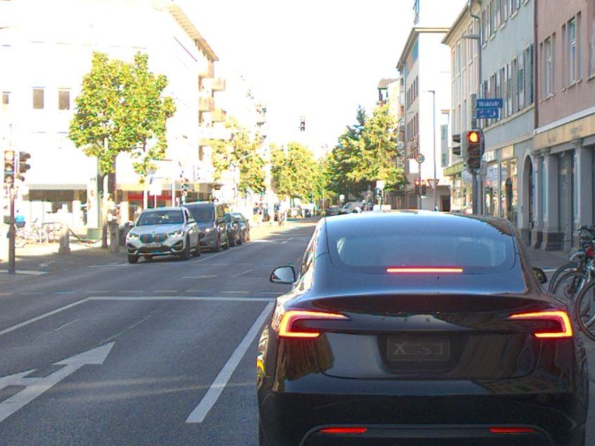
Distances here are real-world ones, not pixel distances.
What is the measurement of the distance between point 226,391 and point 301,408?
367 centimetres

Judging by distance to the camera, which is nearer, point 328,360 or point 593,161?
point 328,360

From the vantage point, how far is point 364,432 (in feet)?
18.6

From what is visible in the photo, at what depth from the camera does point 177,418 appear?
835 centimetres

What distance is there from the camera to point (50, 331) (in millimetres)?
14628

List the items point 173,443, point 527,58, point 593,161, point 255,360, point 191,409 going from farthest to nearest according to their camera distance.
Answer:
point 527,58 → point 593,161 → point 255,360 → point 191,409 → point 173,443

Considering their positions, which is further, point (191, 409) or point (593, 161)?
point (593, 161)

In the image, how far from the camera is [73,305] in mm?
18360

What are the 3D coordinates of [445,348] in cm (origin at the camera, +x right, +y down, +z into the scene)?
(75, 61, 572)

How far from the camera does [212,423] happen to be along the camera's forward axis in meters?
8.14

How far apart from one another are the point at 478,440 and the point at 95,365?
6316mm

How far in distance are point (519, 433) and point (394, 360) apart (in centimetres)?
71

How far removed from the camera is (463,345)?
569 centimetres

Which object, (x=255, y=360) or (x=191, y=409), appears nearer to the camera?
(x=191, y=409)

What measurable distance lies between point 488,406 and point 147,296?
14705 millimetres

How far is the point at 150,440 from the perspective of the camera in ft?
24.7

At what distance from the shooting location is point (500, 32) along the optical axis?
48.1m

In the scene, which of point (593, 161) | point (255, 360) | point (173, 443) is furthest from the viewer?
point (593, 161)

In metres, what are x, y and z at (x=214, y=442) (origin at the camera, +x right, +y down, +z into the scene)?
(-0.53, 1.35, 7.44)

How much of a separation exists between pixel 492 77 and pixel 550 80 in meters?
13.1

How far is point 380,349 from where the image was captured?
569cm

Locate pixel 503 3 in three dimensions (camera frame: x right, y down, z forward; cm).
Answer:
(868, -881, 4746)

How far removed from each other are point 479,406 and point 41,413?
13.7 ft
